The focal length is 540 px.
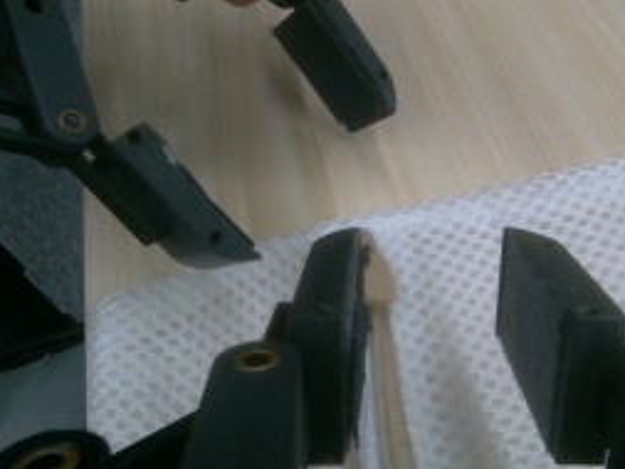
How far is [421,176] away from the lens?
0.563 feet

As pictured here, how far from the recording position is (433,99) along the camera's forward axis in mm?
185

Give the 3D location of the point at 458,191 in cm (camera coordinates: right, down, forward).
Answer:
(4.6, -1.4, 16.6)

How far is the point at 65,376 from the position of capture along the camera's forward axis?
0.810 ft

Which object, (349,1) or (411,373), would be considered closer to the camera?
(411,373)

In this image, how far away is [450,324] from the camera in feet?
0.47

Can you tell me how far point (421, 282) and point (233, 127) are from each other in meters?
0.09

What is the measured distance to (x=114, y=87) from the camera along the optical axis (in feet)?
0.71

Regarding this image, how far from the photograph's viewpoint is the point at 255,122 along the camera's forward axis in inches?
7.70

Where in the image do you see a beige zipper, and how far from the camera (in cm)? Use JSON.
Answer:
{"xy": [384, 430], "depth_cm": 13.0}

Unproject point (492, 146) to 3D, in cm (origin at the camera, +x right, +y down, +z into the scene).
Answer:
(6.0, -2.9, 17.1)

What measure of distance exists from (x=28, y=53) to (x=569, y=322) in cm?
10.6

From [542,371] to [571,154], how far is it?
11.4 centimetres

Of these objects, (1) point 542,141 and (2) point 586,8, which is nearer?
(1) point 542,141

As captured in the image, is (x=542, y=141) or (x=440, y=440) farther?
(x=542, y=141)

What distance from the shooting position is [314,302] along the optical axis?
0.08m

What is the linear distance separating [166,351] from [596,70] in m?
0.17

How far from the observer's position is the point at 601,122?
0.546 feet
